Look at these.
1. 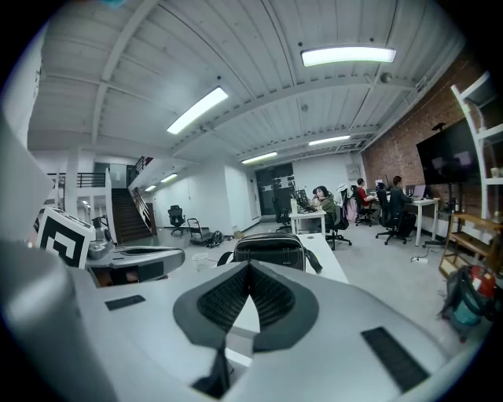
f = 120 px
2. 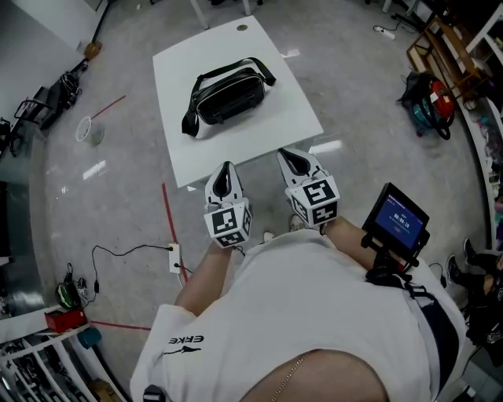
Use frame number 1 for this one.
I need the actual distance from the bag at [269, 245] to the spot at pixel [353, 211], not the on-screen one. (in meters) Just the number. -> 2.20
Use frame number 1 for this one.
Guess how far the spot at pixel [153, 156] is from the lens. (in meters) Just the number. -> 2.41
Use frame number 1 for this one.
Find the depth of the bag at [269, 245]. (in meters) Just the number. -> 0.38
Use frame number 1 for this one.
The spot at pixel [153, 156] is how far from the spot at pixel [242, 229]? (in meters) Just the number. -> 3.41
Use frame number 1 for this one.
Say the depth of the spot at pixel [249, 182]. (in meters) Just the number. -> 4.86
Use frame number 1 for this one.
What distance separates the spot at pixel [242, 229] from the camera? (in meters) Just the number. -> 3.99
